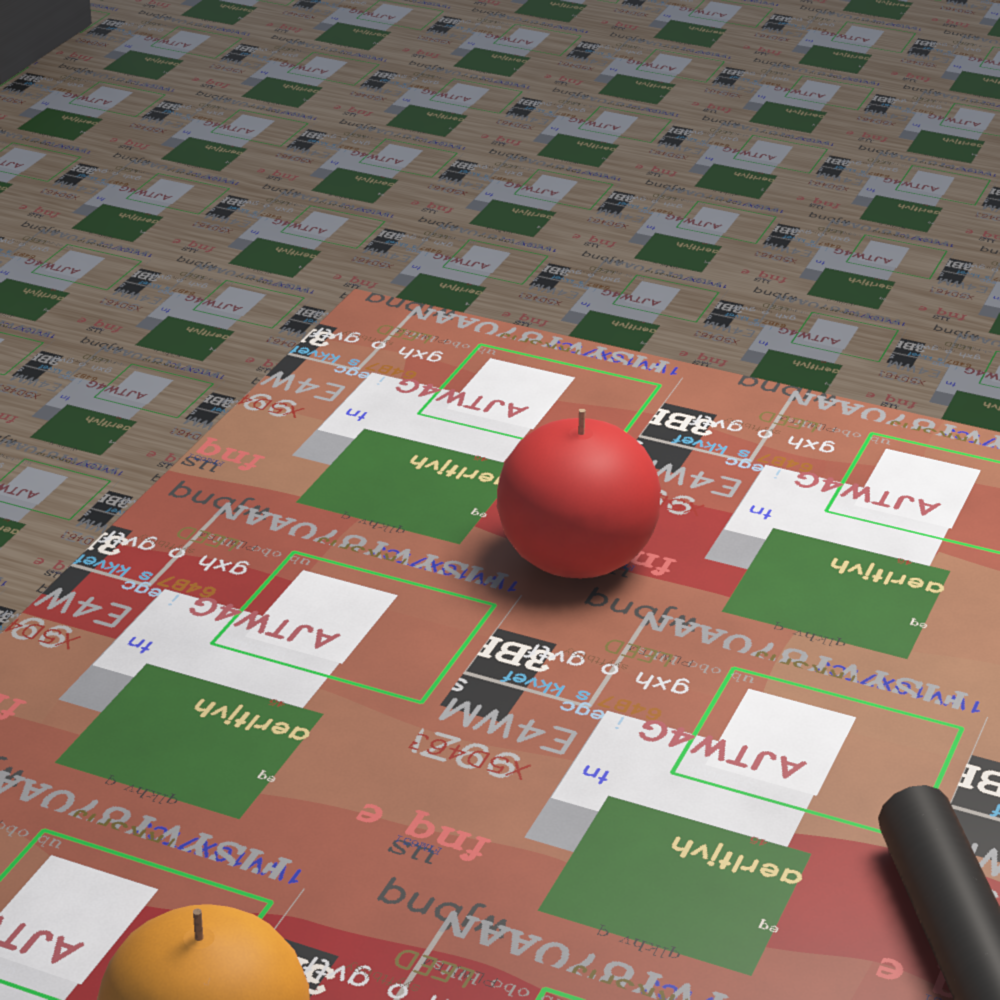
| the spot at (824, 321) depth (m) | 2.43 |
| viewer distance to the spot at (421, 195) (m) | 2.66 |
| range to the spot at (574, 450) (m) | 0.93 |
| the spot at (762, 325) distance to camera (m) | 2.43 |
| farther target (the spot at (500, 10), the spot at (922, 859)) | spot at (500, 10) |
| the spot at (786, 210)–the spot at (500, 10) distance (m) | 0.63 |
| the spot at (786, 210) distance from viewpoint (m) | 2.64 |
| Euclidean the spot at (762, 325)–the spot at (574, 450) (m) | 1.52 |
